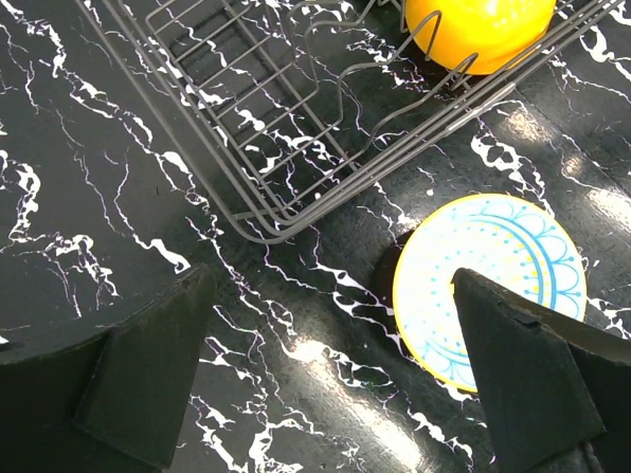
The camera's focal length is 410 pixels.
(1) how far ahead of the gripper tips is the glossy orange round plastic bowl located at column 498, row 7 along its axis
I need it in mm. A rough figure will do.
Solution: 202
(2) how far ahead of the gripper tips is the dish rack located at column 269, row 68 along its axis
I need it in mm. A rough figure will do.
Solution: 242
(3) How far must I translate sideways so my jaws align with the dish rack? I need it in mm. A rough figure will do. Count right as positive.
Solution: -60
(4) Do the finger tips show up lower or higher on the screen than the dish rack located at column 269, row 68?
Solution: lower
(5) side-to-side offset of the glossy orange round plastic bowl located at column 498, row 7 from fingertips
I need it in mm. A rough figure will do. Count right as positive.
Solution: +105
